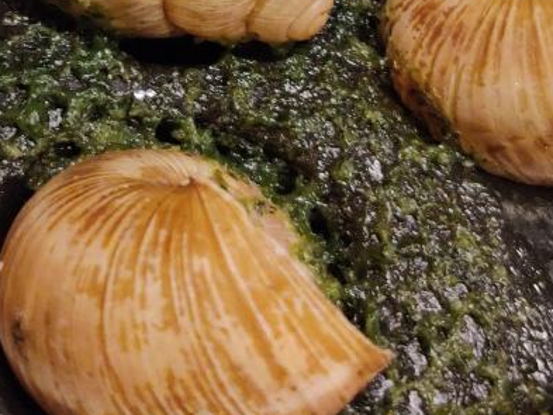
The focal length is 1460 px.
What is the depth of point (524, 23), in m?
0.161
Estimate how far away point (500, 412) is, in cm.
15.9
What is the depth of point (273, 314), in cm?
14.4
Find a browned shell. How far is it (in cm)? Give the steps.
Location: (172, 313)
Edges: (11, 230), (345, 404)
Span in pixels = √((345 − 11)² + (404 − 230)²) = 377 px
Actual span ≈ 3.7 cm
Distance from the camera = focal length × actual span ÷ span in pixels = 1460 × 3.7 ÷ 377 = 14.3 cm
